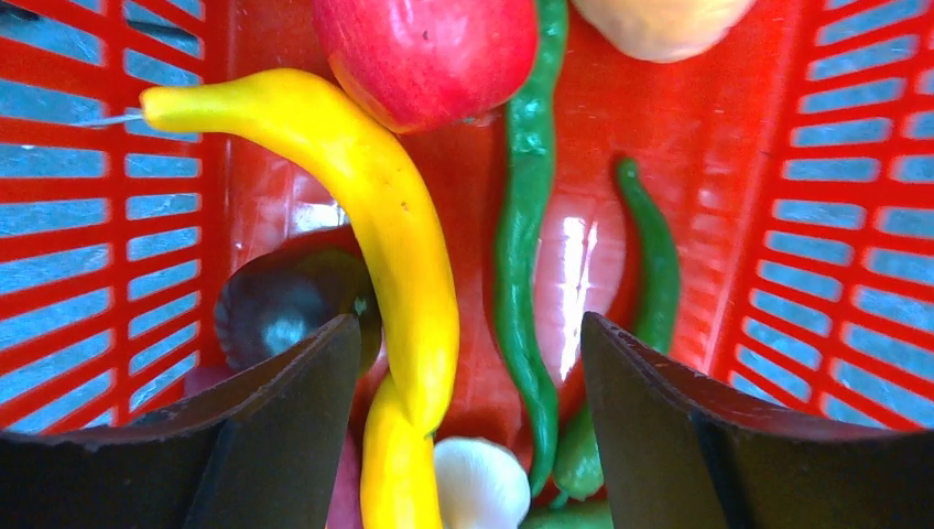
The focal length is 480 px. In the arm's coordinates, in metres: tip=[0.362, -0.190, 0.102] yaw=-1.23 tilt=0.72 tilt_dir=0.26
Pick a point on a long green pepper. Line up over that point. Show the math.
Long green pepper: pixel (528, 254)
Spot straight below the gripper: (458, 277)
Offset right in the picture ≈ 0.031 m
Offset up in the picture ≈ 0.012 m
Picture right, in the arm's axes = (cos(yaw), sin(yaw)) = (cos(-1.23), sin(-1.23)) = (0.334, -0.942)
Picture up, in the arm's axes = (-sin(yaw), cos(yaw)) = (0.942, 0.334)
Move = offset right × picture right + offset up × picture up = 0.031 × (0.334, -0.942) + 0.012 × (0.942, 0.334) = (0.022, -0.025) m
Target = tip + move = (0.362, -0.190) + (0.022, -0.025) = (0.384, -0.215) m
Distance to move = √(0.022² + (-0.025)²) = 0.033 m
Lined up before the move (within 0.02 m)? 0.033 ≥ 0.02, so no
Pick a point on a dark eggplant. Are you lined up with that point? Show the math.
Dark eggplant: pixel (281, 308)
Spot straight below the gripper: (458, 277)
Offset right in the picture ≈ -0.066 m
Offset up in the picture ≈ 0.000 m
Picture right, in the arm's axes = (cos(yaw), sin(yaw)) = (cos(-1.23), sin(-1.23)) = (0.334, -0.942)
Picture up, in the arm's axes = (-sin(yaw), cos(yaw)) = (0.942, 0.334)
Move = offset right × picture right + offset up × picture up = -0.066 × (0.334, -0.942) + 0.000 × (0.942, 0.334) = (-0.022, 0.062) m
Target = tip + move = (0.362, -0.190) + (-0.022, 0.062) = (0.340, -0.128) m
Distance to move = √((-0.022)² + 0.062²) = 0.066 m
Lined up (within 0.02 m)? 0.066 ≥ 0.02, so no
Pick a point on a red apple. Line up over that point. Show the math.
Red apple: pixel (424, 44)
Spot straight below the gripper: (458, 277)
Offset right in the picture ≈ -0.012 m
Offset up in the picture ≈ 0.084 m
Picture right, in the arm's axes = (cos(yaw), sin(yaw)) = (cos(-1.23), sin(-1.23)) = (0.334, -0.942)
Picture up, in the arm's axes = (-sin(yaw), cos(yaw)) = (0.942, 0.334)
Move = offset right × picture right + offset up × picture up = -0.012 × (0.334, -0.942) + 0.084 × (0.942, 0.334) = (0.075, 0.039) m
Target = tip + move = (0.362, -0.190) + (0.075, 0.039) = (0.437, -0.151) m
Distance to move = √(0.075² + 0.039²) = 0.085 m
Lined up before the move (within 0.02 m)? 0.085 ≥ 0.02, so no
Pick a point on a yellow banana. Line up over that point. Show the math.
Yellow banana: pixel (379, 209)
Spot straight below the gripper: (458, 277)
Offset right in the picture ≈ -0.031 m
Offset up in the picture ≈ 0.034 m
Picture right, in the arm's axes = (cos(yaw), sin(yaw)) = (cos(-1.23), sin(-1.23)) = (0.334, -0.942)
Picture up, in the arm's axes = (-sin(yaw), cos(yaw)) = (0.942, 0.334)
Move = offset right × picture right + offset up × picture up = -0.031 × (0.334, -0.942) + 0.034 × (0.942, 0.334) = (0.022, 0.041) m
Target = tip + move = (0.362, -0.190) + (0.022, 0.041) = (0.384, -0.149) m
Distance to move = √(0.022² + 0.041²) = 0.047 m
Lined up before the move (within 0.02 m)? 0.047 ≥ 0.02, so no
